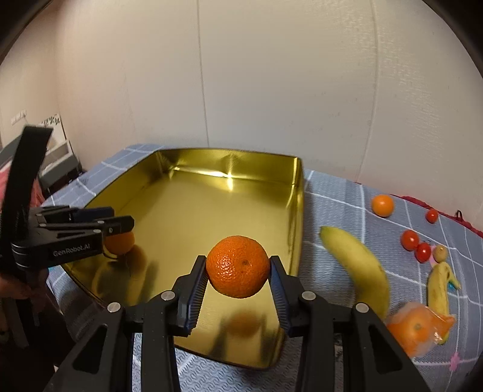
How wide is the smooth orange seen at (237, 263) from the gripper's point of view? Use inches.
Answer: 1.5 in, roughly.
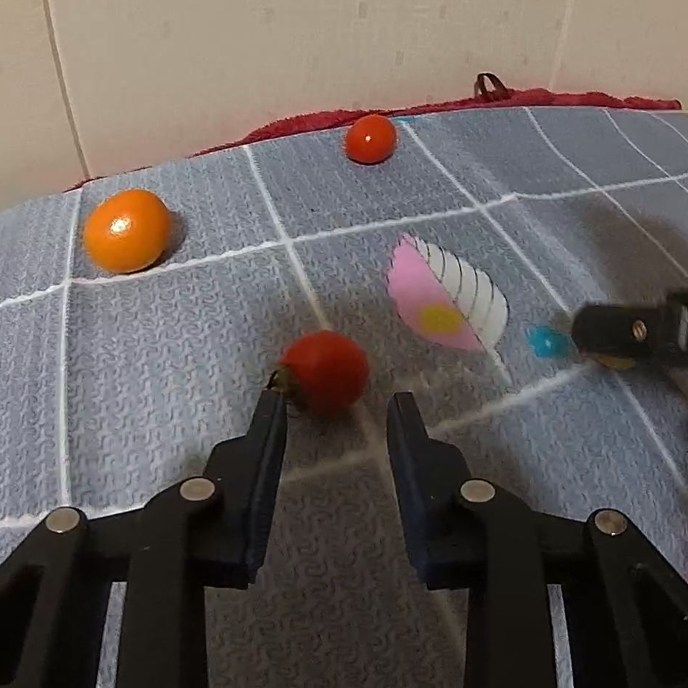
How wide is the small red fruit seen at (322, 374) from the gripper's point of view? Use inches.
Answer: 1.0 in, roughly.
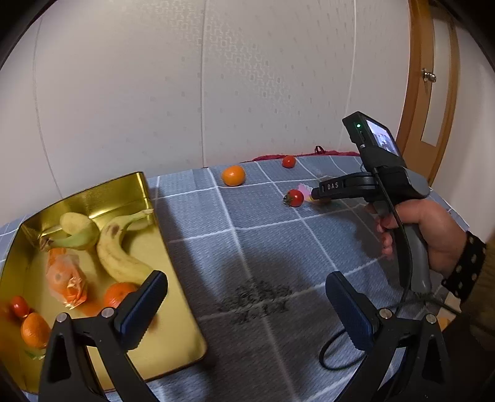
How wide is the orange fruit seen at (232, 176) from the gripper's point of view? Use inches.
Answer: 1.6 in, roughly.
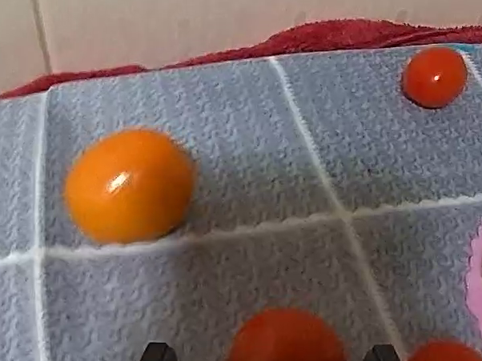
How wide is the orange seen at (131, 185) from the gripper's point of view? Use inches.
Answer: 1.6 in, roughly.
